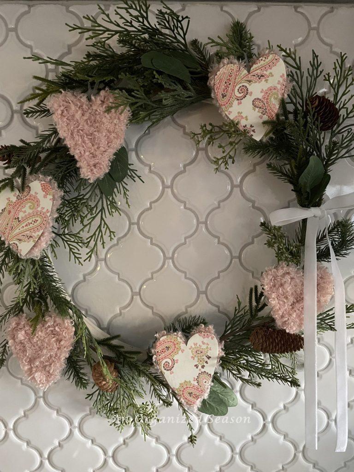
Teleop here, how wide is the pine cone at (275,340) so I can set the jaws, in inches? Around 1.3 in.
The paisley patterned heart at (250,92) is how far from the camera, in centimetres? Around 74.9 cm.
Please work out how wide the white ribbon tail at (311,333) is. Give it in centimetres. Around 1.8 cm.
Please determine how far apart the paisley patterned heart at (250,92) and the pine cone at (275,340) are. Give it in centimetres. Around 33.9 cm.
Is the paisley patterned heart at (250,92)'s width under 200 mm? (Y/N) Y.
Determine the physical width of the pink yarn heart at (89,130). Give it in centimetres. Around 11.4 cm.
